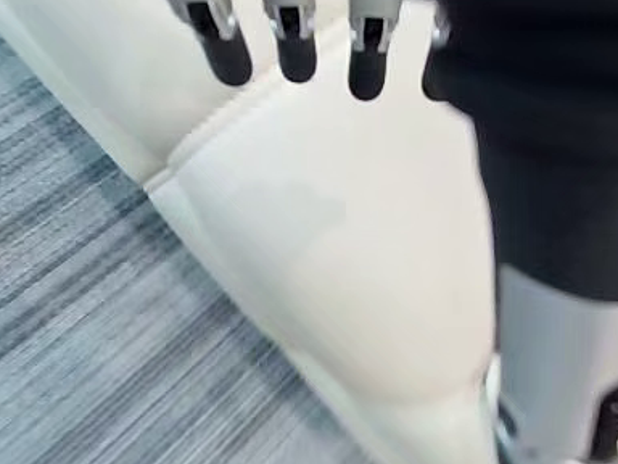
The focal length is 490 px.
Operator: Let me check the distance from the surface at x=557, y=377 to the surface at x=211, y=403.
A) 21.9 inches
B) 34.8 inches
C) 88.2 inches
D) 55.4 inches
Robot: A) 21.9 inches
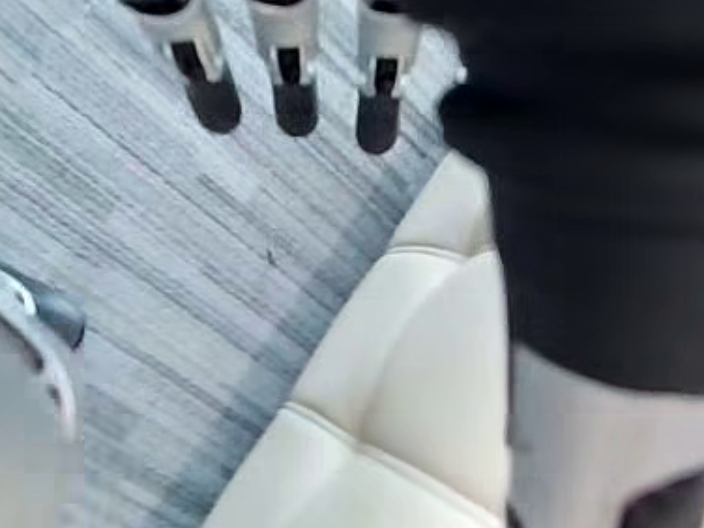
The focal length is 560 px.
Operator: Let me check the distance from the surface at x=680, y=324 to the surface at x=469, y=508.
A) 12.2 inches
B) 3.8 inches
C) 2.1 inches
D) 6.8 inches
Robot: A) 12.2 inches
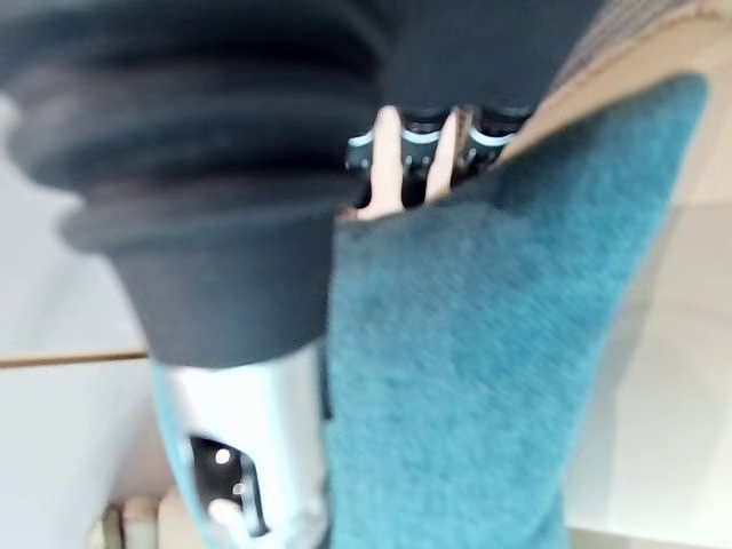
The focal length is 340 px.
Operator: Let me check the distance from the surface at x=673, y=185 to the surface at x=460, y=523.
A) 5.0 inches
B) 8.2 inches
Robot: A) 5.0 inches
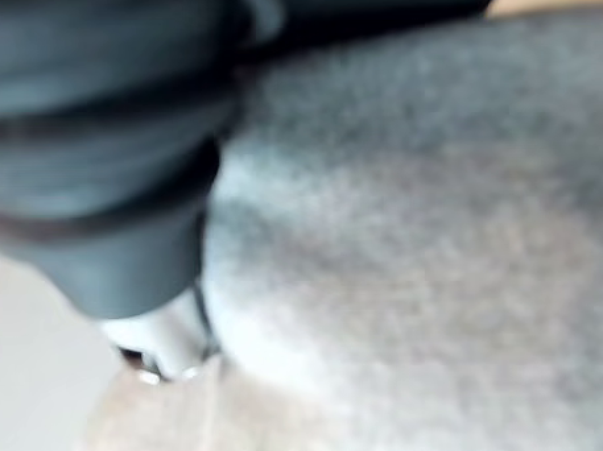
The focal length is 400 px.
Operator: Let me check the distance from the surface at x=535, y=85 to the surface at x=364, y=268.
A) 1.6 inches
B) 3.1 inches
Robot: A) 1.6 inches
